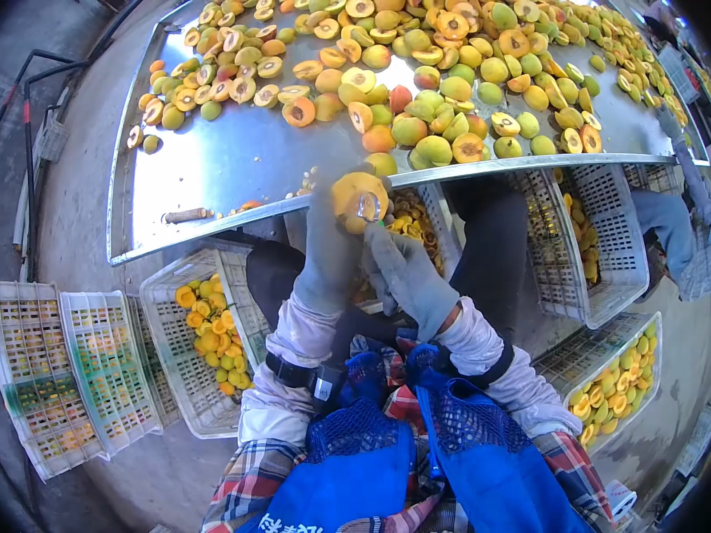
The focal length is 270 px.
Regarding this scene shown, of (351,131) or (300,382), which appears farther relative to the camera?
(351,131)

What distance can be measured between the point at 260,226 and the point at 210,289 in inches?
11.25

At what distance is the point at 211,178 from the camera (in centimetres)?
50.2

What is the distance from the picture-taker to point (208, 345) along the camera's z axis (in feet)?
2.534

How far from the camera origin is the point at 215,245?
91.4cm

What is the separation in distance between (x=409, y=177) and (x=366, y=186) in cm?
14.9

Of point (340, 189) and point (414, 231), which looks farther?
point (414, 231)

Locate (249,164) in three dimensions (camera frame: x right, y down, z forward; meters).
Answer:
(-0.212, -0.206, 0.490)

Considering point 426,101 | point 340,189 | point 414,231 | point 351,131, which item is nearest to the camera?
point 340,189

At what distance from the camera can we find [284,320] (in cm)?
30.5

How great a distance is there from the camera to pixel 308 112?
1.475 feet

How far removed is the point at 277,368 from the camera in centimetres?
31.1

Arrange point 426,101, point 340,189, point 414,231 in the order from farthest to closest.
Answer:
point 414,231
point 426,101
point 340,189

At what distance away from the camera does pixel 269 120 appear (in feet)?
1.620

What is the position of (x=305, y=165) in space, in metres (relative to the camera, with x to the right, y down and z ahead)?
(-0.092, -0.190, 0.480)

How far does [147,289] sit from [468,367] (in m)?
0.866

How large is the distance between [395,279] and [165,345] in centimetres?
76.7

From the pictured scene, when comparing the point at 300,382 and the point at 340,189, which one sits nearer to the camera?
the point at 340,189

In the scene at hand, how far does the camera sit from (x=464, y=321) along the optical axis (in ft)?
0.888

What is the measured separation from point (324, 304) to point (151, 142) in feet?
2.170

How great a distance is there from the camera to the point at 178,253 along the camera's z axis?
0.938 metres

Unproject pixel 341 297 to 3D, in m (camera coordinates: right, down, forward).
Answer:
(-0.016, 0.035, 0.307)

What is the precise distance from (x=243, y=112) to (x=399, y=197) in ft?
1.547
